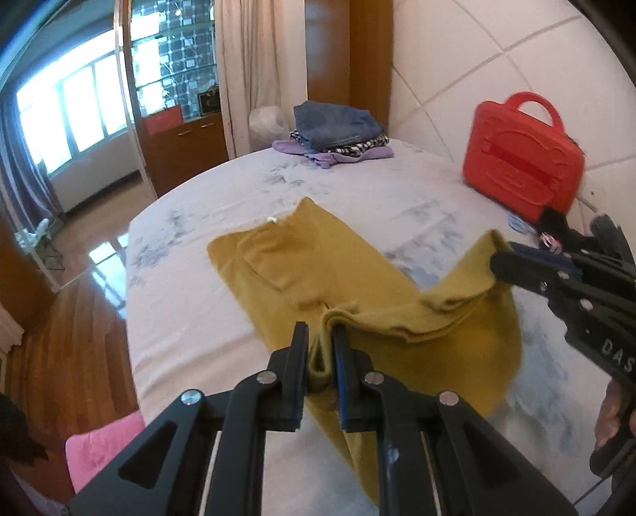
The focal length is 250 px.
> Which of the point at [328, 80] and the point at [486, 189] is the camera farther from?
That would be the point at [328, 80].
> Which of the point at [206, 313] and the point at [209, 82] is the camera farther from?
That would be the point at [209, 82].
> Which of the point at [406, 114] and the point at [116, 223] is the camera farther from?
That would be the point at [116, 223].
